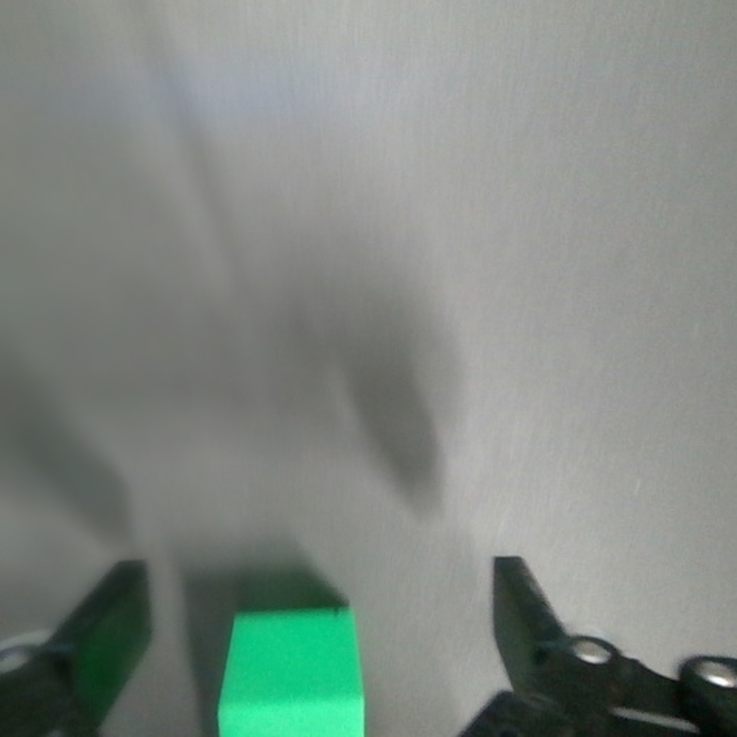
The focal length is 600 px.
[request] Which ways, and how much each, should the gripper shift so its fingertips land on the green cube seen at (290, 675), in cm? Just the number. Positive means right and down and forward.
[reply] -0.7, 1.3, -1.6
